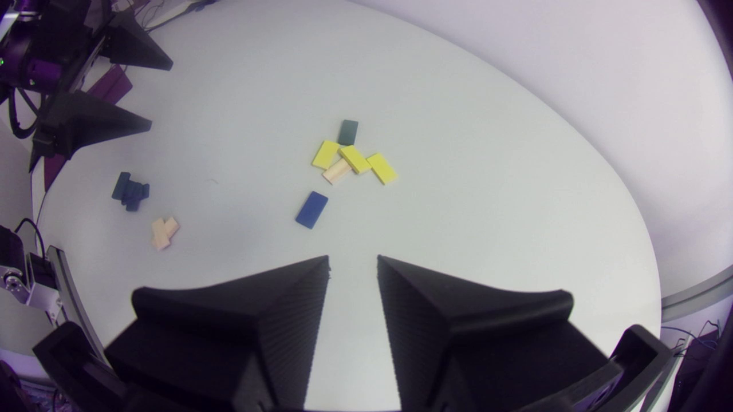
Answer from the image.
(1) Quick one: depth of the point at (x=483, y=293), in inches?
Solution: 2.5 in
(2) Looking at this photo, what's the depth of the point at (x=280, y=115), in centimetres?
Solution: 36.2 cm
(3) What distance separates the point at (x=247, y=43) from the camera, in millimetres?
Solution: 452 mm
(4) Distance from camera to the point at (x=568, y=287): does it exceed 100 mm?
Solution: yes
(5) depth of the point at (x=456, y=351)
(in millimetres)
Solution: 46 mm
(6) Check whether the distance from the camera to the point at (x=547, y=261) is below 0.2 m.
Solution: no
